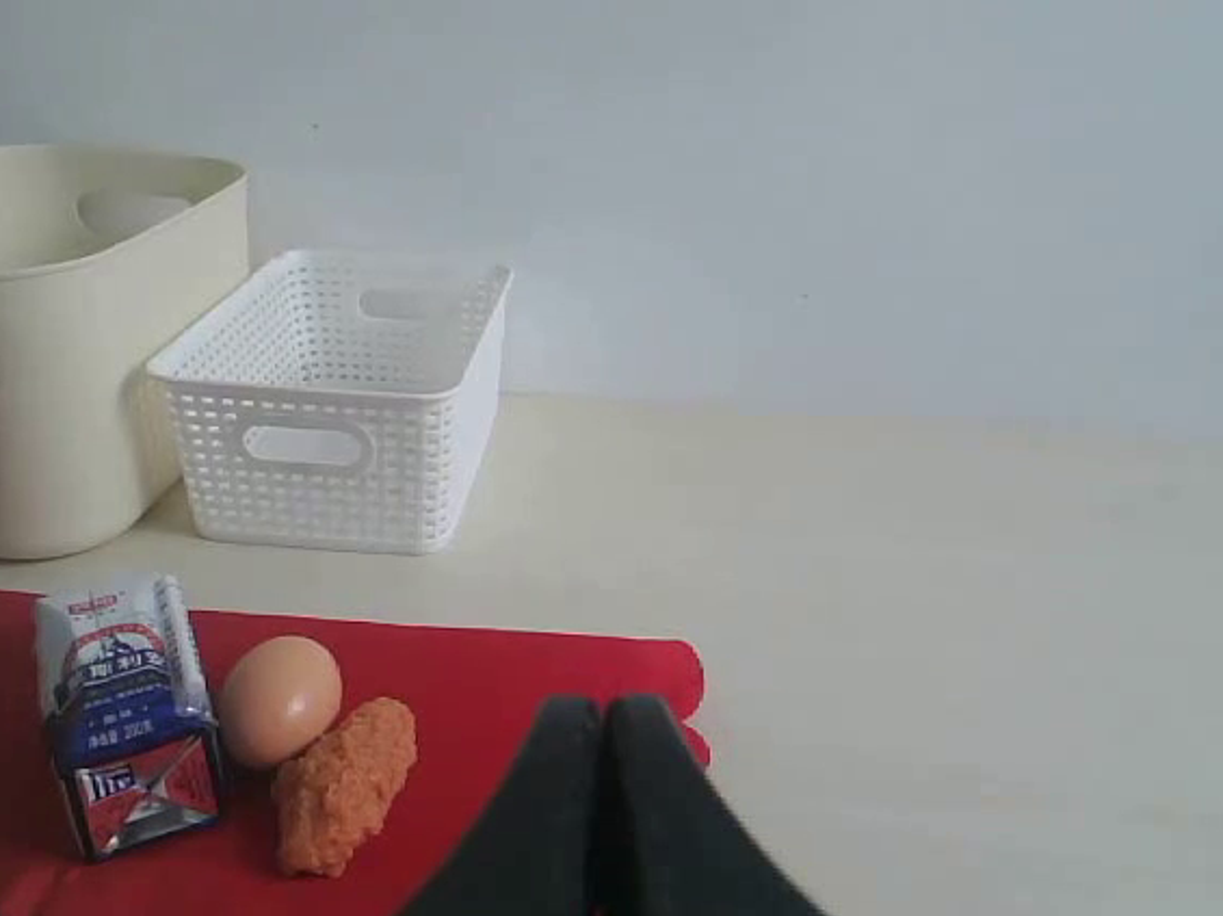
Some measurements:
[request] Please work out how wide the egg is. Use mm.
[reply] About 49 mm, judging by the image.
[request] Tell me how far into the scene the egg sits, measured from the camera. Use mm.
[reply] 374 mm.
